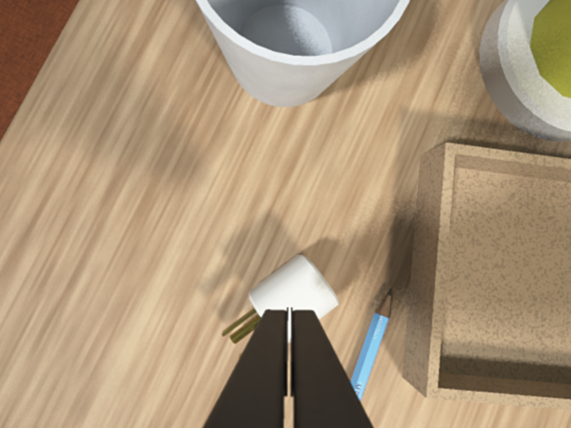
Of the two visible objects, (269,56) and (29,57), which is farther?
(29,57)

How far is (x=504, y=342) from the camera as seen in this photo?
0.698ft

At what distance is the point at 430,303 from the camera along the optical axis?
18.8cm

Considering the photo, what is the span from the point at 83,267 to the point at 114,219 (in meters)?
0.027

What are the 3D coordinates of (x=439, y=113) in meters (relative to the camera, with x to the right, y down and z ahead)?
(0.082, -0.054, 0.222)

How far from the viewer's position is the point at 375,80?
0.722ft

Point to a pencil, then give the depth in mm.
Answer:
(371, 346), 202 mm

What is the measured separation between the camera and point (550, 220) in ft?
0.721

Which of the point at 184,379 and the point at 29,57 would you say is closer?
the point at 184,379

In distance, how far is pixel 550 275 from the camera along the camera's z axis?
8.56 inches

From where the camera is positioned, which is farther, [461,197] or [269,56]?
[461,197]

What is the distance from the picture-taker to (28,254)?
0.199 meters

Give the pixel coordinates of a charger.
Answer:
[287, 291]

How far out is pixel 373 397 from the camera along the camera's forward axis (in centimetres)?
20.8

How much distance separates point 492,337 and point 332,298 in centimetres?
9.7

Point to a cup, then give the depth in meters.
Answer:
[297, 33], 0.214 meters

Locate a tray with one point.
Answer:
[497, 279]

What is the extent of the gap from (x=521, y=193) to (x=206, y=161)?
0.542ft

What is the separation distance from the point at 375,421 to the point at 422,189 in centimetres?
11.9

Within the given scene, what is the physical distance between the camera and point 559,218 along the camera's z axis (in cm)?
22.0

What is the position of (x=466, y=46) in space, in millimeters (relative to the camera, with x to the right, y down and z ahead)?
(99, -92, 226)
